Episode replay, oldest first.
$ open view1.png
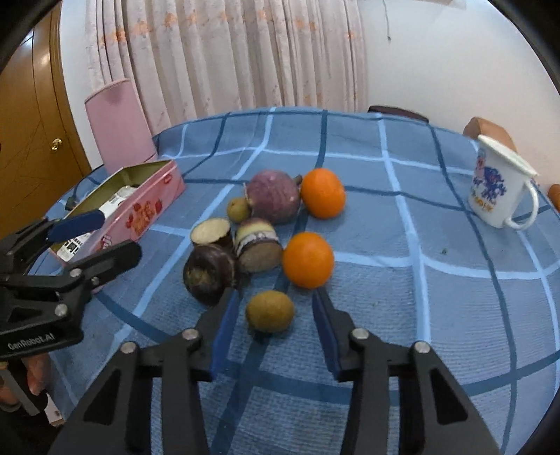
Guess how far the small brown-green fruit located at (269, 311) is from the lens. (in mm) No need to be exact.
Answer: Around 117 millimetres.
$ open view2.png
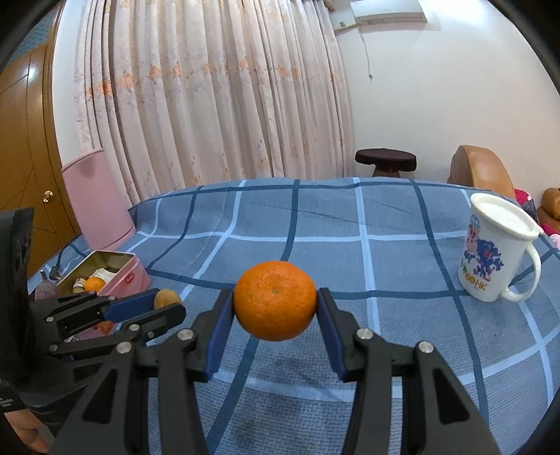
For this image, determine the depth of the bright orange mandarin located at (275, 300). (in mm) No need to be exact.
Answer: Around 100 millimetres.
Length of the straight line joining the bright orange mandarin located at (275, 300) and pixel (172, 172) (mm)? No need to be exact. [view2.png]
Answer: Around 1128 millimetres.
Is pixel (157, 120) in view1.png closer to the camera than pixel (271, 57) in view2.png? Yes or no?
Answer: Yes.
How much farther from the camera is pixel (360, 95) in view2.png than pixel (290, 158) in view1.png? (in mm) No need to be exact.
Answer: 1544 millimetres.
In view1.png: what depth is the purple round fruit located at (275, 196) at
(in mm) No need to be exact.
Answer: Around 173 millimetres.
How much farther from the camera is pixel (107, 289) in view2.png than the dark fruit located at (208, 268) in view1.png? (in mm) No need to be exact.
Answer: 61 millimetres.
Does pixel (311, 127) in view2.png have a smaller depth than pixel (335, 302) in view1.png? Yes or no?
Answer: No.
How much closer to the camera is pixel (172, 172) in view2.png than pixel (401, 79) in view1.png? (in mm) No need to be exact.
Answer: 478 millimetres.
